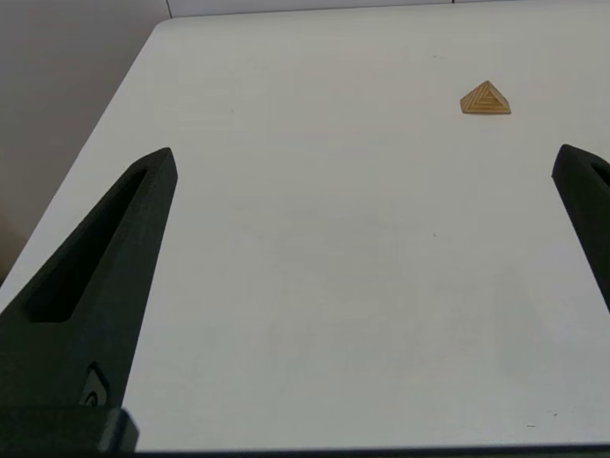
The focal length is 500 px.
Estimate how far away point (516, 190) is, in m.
0.416
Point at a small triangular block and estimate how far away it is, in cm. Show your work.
Location: (481, 101)
Opposite edges: (463, 97), (504, 97)
Apparent size = 504 − 463 = 41 px
Actual size ≈ 4.0 cm
Depth = focal length × actual size ÷ apparent size = 500 × 4.0 ÷ 41 = 48.8 cm
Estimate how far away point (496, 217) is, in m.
0.394
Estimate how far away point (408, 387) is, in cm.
29.4
